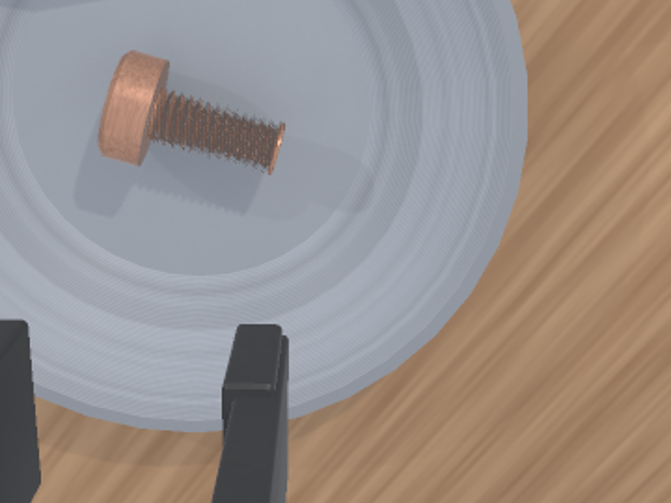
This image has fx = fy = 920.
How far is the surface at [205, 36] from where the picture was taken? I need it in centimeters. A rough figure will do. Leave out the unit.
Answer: 19
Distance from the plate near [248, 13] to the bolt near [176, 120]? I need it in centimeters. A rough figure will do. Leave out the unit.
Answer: 3
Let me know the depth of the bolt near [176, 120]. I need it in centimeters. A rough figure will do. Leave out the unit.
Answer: 18
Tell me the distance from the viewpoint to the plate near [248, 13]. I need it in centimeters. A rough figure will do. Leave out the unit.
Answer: 19
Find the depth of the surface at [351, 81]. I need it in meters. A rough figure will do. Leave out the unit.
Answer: 0.20
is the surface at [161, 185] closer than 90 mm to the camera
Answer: Nope
